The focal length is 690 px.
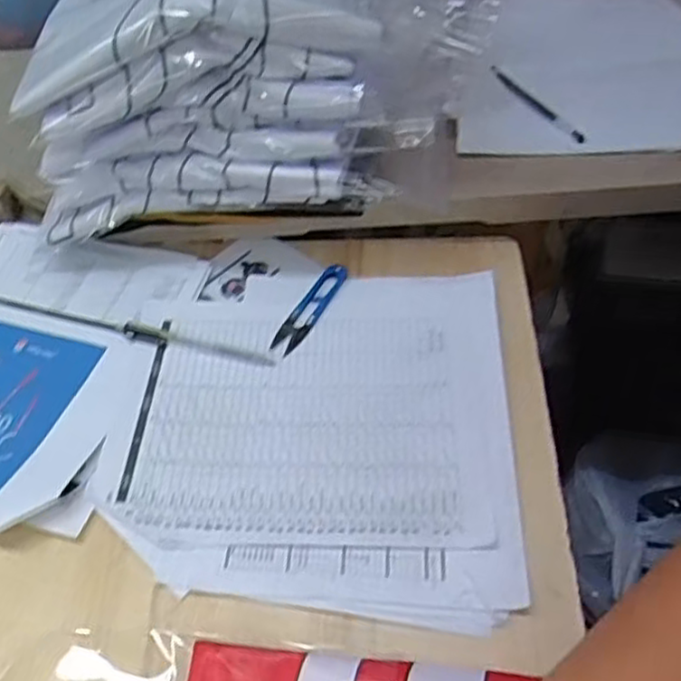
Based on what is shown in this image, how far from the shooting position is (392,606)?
1.434ft

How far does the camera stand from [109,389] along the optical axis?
1.774 feet

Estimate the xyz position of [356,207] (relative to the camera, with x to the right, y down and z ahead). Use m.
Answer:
(0.013, -0.112, 0.577)

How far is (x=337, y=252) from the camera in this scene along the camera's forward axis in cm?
65.1

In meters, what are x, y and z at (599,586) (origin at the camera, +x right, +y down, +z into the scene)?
(0.325, 0.309, 0.897)

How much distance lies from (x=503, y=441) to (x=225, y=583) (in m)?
0.21

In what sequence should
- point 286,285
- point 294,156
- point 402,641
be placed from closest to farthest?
point 402,641, point 294,156, point 286,285

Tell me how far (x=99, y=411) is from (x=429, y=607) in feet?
0.91

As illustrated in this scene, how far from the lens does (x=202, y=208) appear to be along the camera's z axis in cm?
57.7

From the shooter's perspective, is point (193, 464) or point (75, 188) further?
point (75, 188)

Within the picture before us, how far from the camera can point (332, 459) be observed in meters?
0.50

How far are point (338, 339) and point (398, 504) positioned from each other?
0.15m

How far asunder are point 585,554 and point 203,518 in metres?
0.59

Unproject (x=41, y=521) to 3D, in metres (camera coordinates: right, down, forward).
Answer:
(-0.209, 0.126, 0.475)

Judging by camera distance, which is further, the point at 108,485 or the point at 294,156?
the point at 294,156

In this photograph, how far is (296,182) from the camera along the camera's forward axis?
0.54 metres

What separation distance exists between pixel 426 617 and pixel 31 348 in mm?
386

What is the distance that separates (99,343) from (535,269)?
60.8 centimetres

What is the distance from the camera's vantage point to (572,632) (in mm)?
418

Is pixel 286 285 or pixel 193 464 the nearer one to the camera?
pixel 193 464

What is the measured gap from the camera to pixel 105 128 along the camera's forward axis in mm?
525

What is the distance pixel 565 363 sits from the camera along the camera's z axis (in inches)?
38.87

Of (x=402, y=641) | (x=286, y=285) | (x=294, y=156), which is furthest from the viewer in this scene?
(x=286, y=285)
